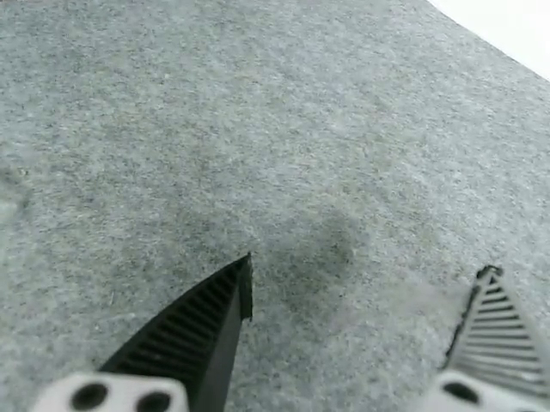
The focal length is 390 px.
The range from the camera to the spot at pixel <161, 231> is 7.2 inches.
Measured from the camera, the spot at pixel <436, 57> is 13.5 inches away.
The camera is separated from the spot at pixel <130, 230> by 7.1 inches.
The spot at pixel <367, 130> sits 10.2 inches from the camera.
The spot at pixel <159, 178> and the spot at pixel <441, 93> differ in depth, and the closer of them is the spot at pixel <159, 178>.
The z-distance from the camera to the spot at pixel <522, 60> is 14.6 inches.
The spot at pixel <367, 130> lies at a distance from the spot at pixel <161, 231> of about 6.0 inches.
In the real scene, the spot at pixel <441, 93> and the spot at pixel <436, 57> are separated by 2.2 inches, point to point.
